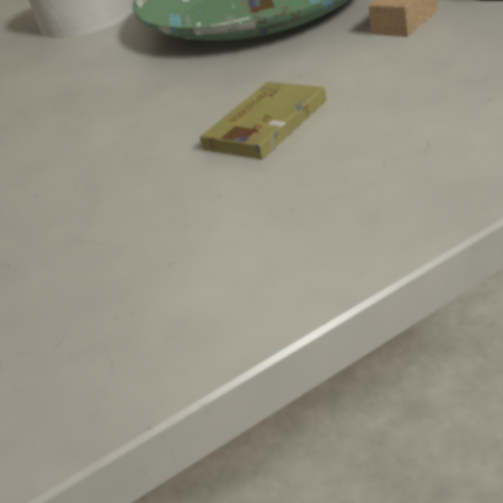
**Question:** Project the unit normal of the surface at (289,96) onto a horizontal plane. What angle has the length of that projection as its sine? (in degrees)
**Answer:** About 0 degrees

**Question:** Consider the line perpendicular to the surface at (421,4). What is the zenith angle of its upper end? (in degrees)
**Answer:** About 89 degrees

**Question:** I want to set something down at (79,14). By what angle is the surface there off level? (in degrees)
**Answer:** About 90 degrees

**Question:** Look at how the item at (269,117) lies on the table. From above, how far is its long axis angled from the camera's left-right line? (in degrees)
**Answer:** About 56 degrees

